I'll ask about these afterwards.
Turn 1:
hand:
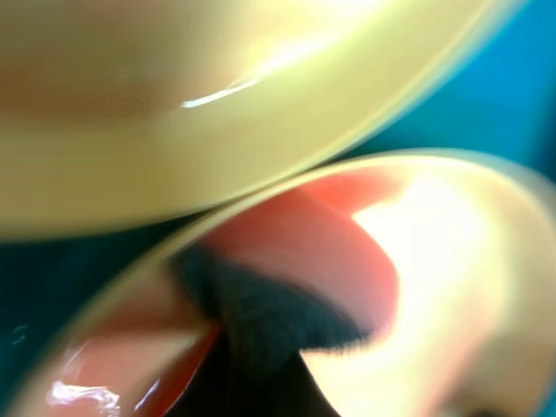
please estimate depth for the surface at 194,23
2.9 inches.
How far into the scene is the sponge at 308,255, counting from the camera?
4.2 inches.
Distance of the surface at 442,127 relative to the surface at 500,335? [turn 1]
3.6 inches.
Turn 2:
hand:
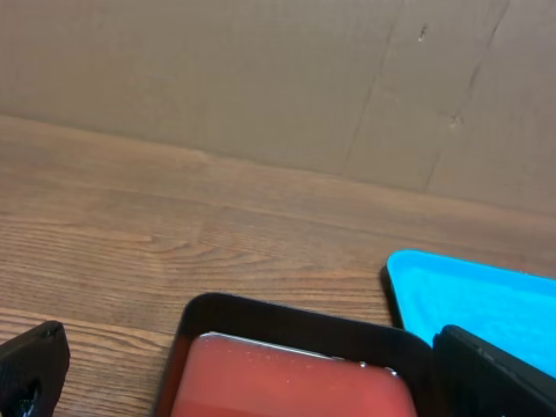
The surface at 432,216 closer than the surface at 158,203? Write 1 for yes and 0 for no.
0
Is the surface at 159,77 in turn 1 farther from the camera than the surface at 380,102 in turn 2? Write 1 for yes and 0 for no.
0
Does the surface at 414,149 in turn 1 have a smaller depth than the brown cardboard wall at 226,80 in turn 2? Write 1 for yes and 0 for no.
1
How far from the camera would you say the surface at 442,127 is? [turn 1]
4.3 inches.
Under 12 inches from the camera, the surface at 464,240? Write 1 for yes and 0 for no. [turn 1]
1
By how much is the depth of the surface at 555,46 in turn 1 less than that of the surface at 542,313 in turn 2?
11.9 inches.
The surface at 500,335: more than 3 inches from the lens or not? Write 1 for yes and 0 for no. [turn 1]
1
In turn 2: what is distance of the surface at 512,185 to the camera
25.8 inches.
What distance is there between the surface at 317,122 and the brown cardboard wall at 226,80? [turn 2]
6.0 inches.
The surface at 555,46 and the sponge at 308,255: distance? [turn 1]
3.8 inches.
